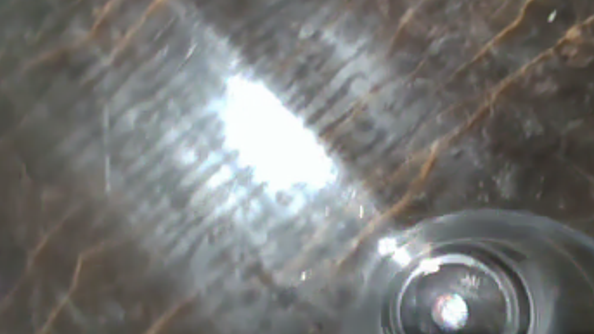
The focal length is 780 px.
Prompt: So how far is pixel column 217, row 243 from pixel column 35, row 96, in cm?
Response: Approx. 11.1 cm

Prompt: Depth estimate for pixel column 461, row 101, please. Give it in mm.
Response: Approx. 365 mm

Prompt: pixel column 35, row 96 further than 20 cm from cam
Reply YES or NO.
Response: YES

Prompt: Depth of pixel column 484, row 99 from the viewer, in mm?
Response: Approx. 365 mm

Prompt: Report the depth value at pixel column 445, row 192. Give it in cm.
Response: Approx. 36.2 cm

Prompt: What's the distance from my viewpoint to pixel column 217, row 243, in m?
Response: Approx. 0.364 m

